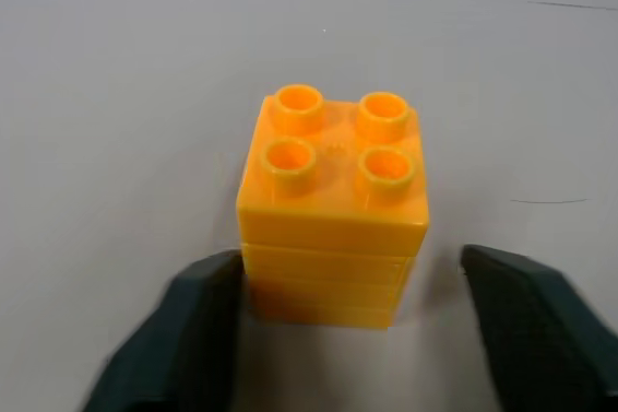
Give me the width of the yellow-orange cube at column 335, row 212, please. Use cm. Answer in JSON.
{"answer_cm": 3.3}
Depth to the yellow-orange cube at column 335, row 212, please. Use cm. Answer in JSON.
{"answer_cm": 7.4}
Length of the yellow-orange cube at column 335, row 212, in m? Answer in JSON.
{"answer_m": 0.047}
